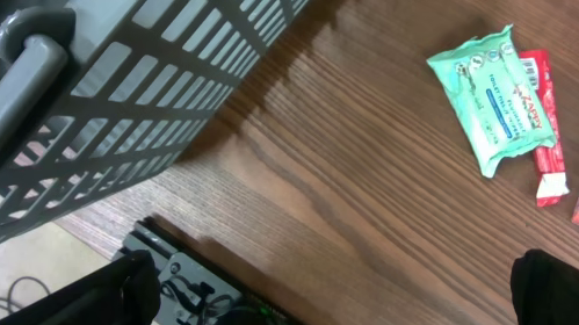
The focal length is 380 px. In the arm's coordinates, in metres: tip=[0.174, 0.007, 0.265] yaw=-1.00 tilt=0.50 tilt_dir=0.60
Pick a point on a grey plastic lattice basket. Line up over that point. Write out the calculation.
Grey plastic lattice basket: pixel (93, 100)
Where the gripper would land: (343, 183)
Gap right in the picture ≈ -0.101 m
Gap up in the picture ≈ 0.050 m
Picture right, in the arm's axes = (cos(yaw), sin(yaw)) = (cos(-1.00), sin(-1.00)) = (0.540, -0.841)
Picture up, in the arm's axes = (-sin(yaw), cos(yaw)) = (0.841, 0.540)
Move = gap right * picture right + gap up * picture up = -0.101 * (0.540, -0.841) + 0.050 * (0.841, 0.540) = (-0.012, 0.112) m
New position = tip + move = (0.174, 0.007) + (-0.012, 0.112) = (0.162, 0.119) m
Length of the move = sqrt((-0.012)^2 + 0.112^2) = 0.113 m
Already lined up (within 0.02 m)? 0.113 >= 0.02, so no
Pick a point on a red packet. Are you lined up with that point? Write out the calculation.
Red packet: pixel (534, 59)
Where the gripper would land: (343, 183)
Gap right in the picture ≈ 0.186 m
Gap up in the picture ≈ 0.124 m
Picture right, in the arm's axes = (cos(yaw), sin(yaw)) = (cos(-1.00), sin(-1.00)) = (0.540, -0.841)
Picture up, in the arm's axes = (-sin(yaw), cos(yaw)) = (0.841, 0.540)
Move = gap right * picture right + gap up * picture up = 0.186 * (0.540, -0.841) + 0.124 * (0.841, 0.540) = (0.205, -0.089) m
New position = tip + move = (0.174, 0.007) + (0.205, -0.089) = (0.379, -0.082) m
Length of the move = sqrt(0.205^2 + (-0.089)^2) = 0.223 m
Lined up (within 0.02 m)? 0.223 >= 0.02, so no
